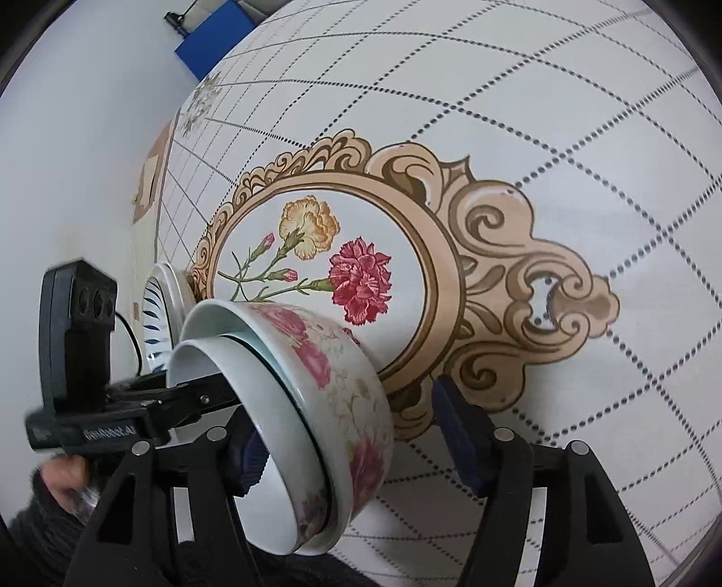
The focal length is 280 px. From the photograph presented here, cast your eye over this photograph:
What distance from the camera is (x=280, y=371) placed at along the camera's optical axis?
0.100m

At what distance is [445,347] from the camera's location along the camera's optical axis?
0.130 meters

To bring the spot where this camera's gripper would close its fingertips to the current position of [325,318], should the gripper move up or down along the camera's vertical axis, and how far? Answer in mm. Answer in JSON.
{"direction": "up", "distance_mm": 30}

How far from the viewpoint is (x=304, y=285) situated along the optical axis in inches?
7.15

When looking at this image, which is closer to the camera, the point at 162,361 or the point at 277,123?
the point at 277,123

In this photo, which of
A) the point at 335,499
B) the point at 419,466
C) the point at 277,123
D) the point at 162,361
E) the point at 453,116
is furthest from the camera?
the point at 162,361

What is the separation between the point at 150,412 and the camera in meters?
0.087

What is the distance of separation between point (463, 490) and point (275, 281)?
0.189 meters

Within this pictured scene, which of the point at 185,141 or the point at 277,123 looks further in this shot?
the point at 185,141

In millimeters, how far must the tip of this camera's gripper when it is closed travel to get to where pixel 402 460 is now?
63

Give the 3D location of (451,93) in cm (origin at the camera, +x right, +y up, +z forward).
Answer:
(5.1, 11.6, 11.3)

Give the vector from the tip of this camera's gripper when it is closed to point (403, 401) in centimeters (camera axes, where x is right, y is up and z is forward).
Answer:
(2.3, -1.5, 1.6)

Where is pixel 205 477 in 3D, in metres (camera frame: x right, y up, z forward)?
(-0.041, -0.045, 0.055)

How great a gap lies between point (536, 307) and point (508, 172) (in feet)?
0.207

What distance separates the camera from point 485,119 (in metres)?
0.106

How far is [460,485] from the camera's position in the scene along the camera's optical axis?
126 millimetres

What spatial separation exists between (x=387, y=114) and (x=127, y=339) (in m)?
0.884

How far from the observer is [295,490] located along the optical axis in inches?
3.15

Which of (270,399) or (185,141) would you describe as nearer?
(270,399)

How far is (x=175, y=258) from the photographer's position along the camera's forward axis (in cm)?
33.7

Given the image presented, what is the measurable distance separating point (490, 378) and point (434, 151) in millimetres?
116

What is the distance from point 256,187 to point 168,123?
0.533m

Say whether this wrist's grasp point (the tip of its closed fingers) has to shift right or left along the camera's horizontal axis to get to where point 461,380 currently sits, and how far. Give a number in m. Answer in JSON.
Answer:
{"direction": "right", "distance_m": 0.049}

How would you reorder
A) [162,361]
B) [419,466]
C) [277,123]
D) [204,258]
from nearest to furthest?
[419,466] < [277,123] < [204,258] < [162,361]

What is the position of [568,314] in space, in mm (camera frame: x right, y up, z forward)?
(91, -3, 95)

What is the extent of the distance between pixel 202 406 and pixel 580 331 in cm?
18.1

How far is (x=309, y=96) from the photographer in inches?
6.70
